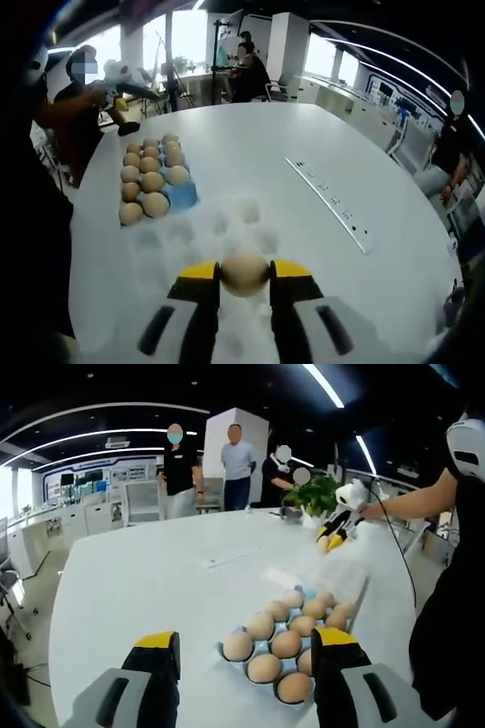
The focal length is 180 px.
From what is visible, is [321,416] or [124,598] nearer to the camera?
[124,598]

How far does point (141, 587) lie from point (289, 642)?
34.8 cm

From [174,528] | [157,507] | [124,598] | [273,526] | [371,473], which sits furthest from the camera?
[371,473]

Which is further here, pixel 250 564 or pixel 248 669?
pixel 250 564

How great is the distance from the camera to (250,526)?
3.022ft

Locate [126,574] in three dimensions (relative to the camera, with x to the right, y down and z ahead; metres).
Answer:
(-0.320, 0.075, 0.406)

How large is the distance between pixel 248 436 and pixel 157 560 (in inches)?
139.25

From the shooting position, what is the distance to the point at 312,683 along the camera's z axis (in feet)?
0.496

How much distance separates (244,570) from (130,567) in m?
0.338

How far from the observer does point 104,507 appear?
1761 millimetres

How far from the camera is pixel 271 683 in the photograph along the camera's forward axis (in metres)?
0.161

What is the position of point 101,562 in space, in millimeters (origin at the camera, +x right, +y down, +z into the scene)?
(-467, 50, 440)

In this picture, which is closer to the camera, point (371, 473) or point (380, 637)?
point (380, 637)

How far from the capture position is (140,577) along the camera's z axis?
403 millimetres

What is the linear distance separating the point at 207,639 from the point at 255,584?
0.200m

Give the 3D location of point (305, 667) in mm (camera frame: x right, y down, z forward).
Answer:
(81, 154, 174)

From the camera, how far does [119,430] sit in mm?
2997

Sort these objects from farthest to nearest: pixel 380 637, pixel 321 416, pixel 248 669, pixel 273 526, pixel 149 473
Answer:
pixel 149 473 → pixel 321 416 → pixel 273 526 → pixel 380 637 → pixel 248 669

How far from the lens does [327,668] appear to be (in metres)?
0.064

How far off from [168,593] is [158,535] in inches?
16.46

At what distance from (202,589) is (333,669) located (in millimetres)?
354

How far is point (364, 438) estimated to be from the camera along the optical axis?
2896 mm

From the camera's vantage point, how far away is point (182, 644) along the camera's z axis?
239mm
